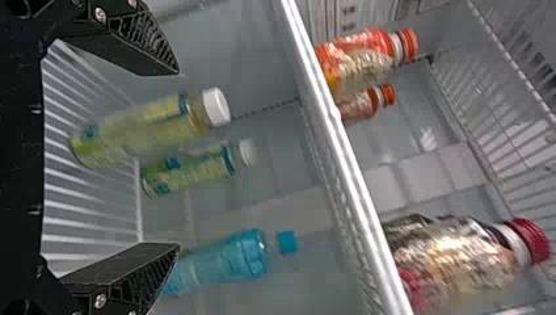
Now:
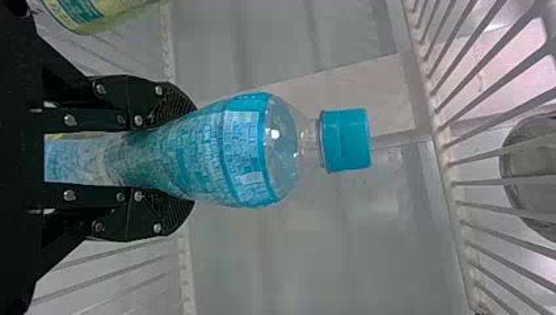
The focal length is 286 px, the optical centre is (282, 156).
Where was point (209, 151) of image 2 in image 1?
[240, 258]
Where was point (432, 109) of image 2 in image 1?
[337, 217]
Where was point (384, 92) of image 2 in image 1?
[314, 207]
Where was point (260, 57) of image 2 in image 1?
[242, 188]
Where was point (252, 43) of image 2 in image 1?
[236, 180]
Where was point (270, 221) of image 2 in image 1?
[256, 292]
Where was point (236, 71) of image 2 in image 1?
[227, 197]
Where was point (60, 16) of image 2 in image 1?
[150, 193]
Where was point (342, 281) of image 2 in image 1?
out of view
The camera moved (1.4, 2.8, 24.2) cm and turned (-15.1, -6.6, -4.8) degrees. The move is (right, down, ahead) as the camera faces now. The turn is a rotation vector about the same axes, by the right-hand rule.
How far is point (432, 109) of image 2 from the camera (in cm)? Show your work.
In image 1: (337, 217)
Lens distortion: small
With the camera's turn undone = (337, 217) rotated by (15.1, 6.6, 4.8) degrees = (368, 147)
Parallax in x = 368 - 432 = -64 px
Pixels from centre = 368 - 282 = 86 px
Depth = (focal length * move right - pixels from centre * move ahead) / parallax = (286 * 1.4 - 86 * 24.2) / (-64) = (400.4 - 2081.2) / (-64) = -1680.8 / (-64) = 26.3 cm
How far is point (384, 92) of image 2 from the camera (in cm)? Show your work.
In image 1: (314, 207)
Lens distortion: small
With the camera's turn undone = (314, 207) rotated by (15.1, 6.6, 4.8) degrees = (346, 135)
Parallax in y = 135 - 92 = 43 px
Pixels from centre = 135 - 156 = -21 px
Depth = (focal length * move down - pixels from centre * move ahead) / parallax = (286 * 2.8 - (-21) * 24.2) / 43 = (800.8 - (-508.2)) / 43 = 1309 / 43 = 30.4 cm
